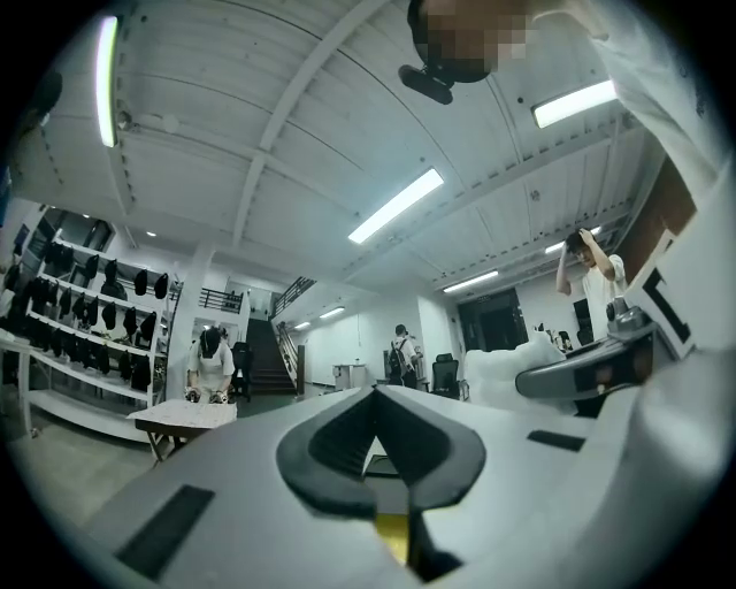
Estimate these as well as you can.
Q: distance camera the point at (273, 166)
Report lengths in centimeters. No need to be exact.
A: 135 centimetres.
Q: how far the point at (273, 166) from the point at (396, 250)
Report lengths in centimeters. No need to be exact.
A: 192 centimetres
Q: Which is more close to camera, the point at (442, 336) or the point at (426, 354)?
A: The point at (426, 354) is the nearer one.
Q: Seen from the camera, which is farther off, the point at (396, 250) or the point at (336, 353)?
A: The more distant is the point at (336, 353).
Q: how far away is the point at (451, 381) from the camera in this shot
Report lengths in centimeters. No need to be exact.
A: Its depth is about 274 centimetres.
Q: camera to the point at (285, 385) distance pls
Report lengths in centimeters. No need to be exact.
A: Around 384 centimetres.
